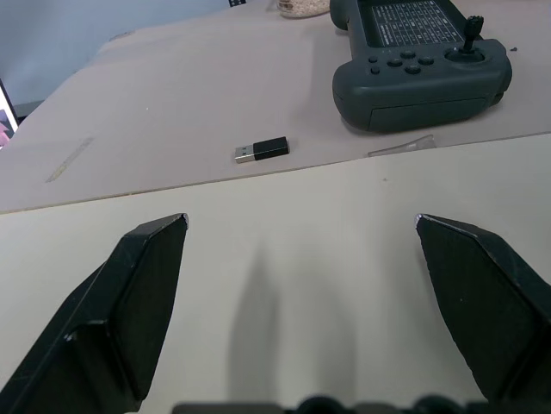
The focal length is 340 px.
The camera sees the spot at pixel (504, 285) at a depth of 66 millimeters.
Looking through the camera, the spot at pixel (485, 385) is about 71 millimeters away.
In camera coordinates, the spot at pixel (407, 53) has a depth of 198 millimeters.
